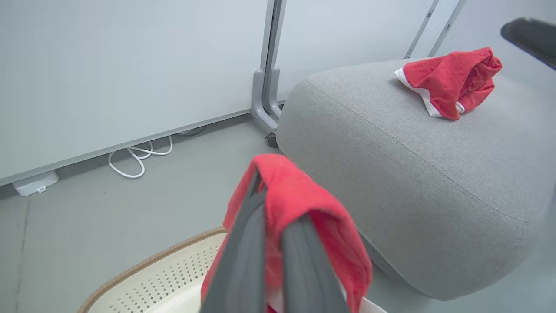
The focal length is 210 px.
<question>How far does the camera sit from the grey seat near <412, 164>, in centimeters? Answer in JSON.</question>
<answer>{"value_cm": 36.3}</answer>
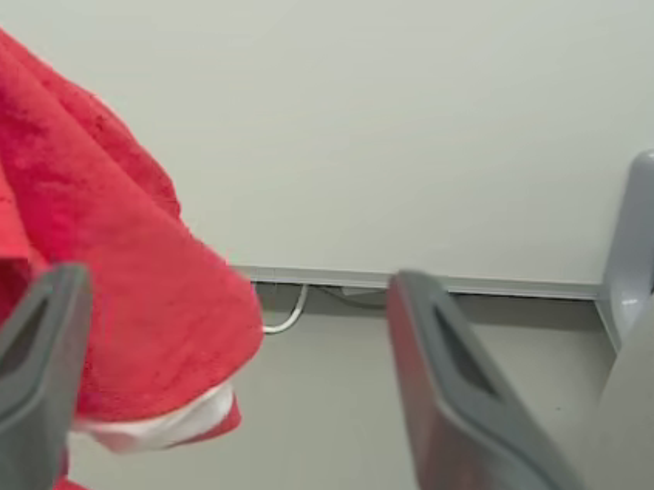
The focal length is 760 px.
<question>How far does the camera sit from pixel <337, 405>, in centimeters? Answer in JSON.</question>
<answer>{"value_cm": 79.0}</answer>
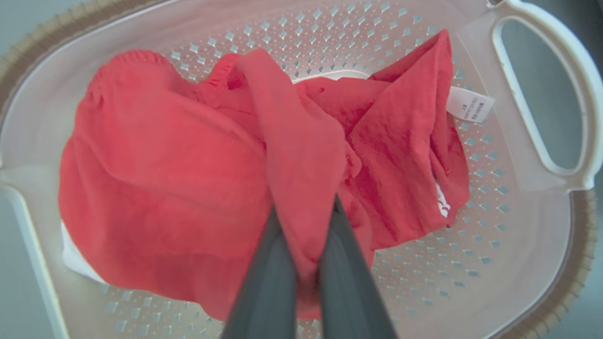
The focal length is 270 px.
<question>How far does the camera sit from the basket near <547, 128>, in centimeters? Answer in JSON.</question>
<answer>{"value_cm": 29.5}</answer>
